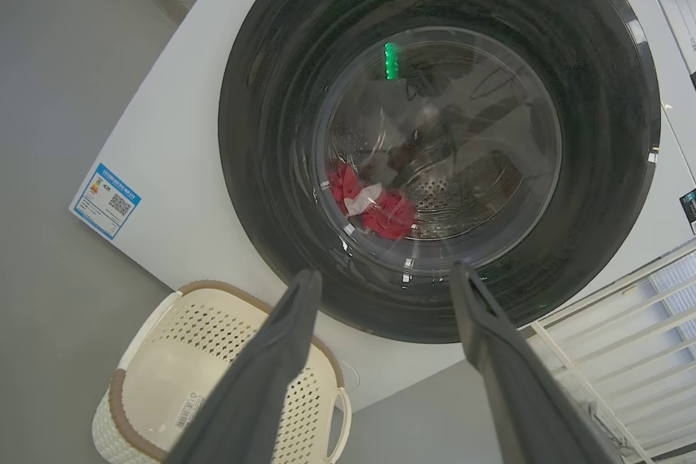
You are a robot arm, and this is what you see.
Quick one: is the red garment at x=390, y=216 under 1 inch wide? Format: JSON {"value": false}
the depth at the red garment at x=390, y=216? Use inches. Format: JSON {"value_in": 19.6}
